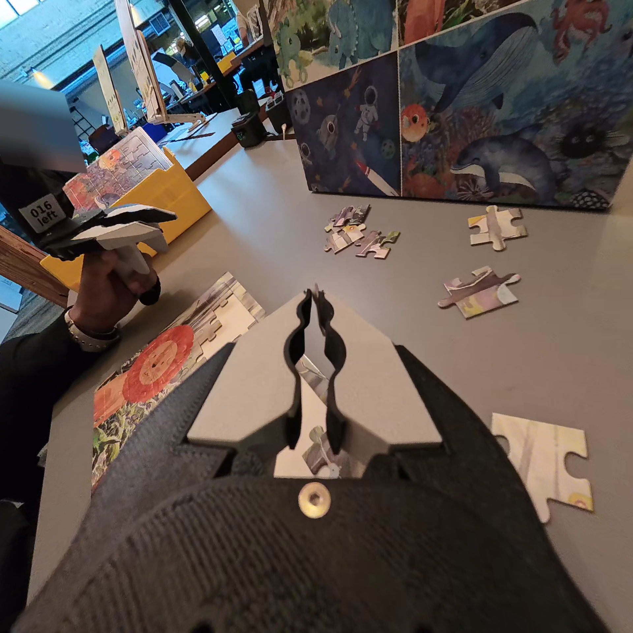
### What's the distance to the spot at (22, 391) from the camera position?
~34.1 cm

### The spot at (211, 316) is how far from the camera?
~30.6 cm

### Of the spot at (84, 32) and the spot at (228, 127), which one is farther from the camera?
the spot at (84, 32)

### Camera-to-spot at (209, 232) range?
~45.8 cm

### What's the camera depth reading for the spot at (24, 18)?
~408.3 cm

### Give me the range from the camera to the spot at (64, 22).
~426.3 cm

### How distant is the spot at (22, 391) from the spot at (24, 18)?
~725.8 cm

